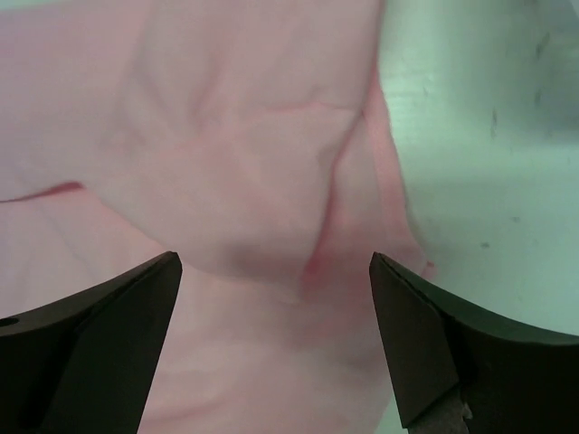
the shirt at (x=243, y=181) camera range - 22 centimeters
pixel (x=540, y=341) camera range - 6 centimeters
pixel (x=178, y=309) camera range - 25 centimeters
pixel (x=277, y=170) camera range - 22 centimeters
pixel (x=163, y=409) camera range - 27 centimeters
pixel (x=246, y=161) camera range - 22 centimeters
